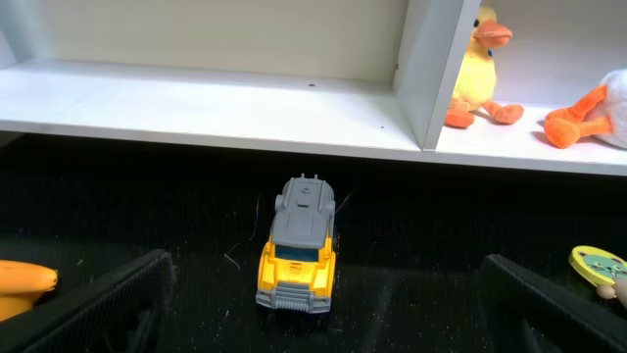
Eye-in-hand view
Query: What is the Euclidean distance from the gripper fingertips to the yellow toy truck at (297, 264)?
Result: 14.2 centimetres
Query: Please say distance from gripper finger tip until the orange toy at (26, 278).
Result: 26.0 centimetres
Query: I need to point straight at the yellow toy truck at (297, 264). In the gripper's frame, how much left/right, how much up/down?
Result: 1.4 centimetres left, 8.8 centimetres down
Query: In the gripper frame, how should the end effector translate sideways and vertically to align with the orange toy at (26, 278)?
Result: 22.0 centimetres left, 10.2 centimetres down
